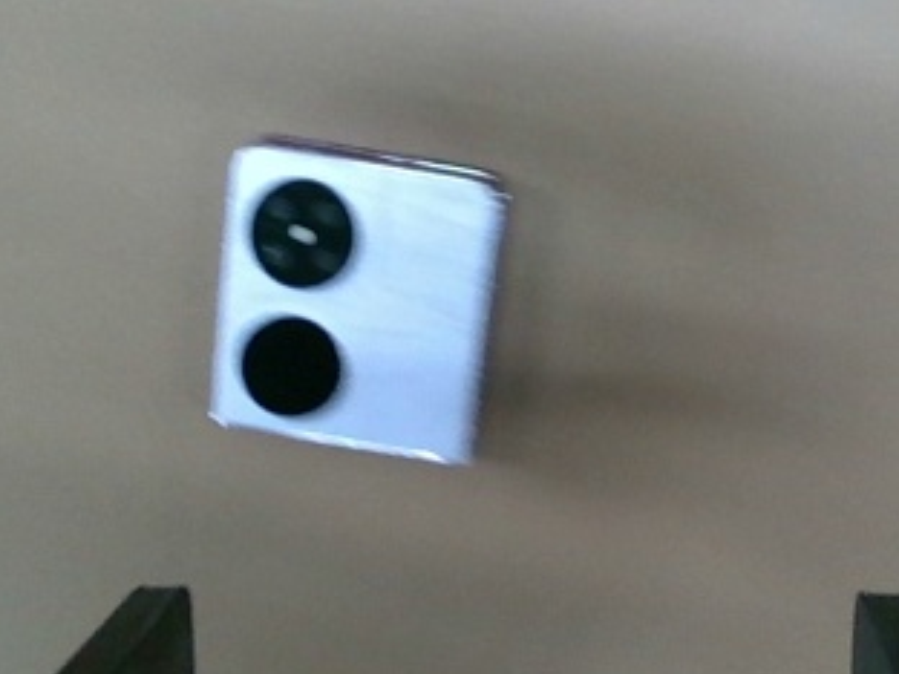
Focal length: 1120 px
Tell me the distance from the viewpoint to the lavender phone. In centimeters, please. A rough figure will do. 31 cm
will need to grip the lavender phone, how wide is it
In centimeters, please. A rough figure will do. 8 cm
